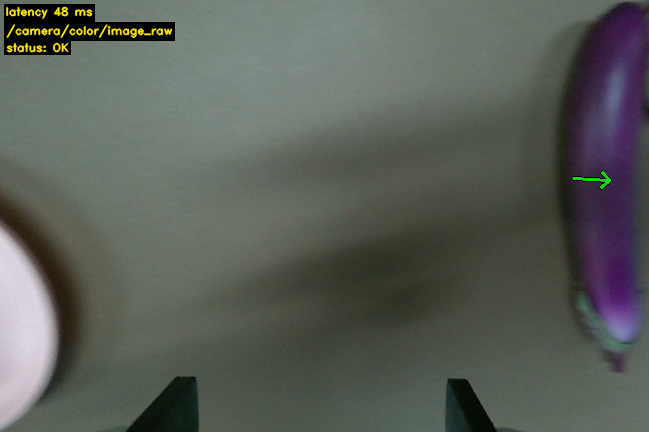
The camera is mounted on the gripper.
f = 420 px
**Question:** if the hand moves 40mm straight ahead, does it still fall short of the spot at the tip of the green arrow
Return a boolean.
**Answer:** True

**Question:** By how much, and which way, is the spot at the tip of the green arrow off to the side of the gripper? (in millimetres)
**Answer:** Right 166mm.

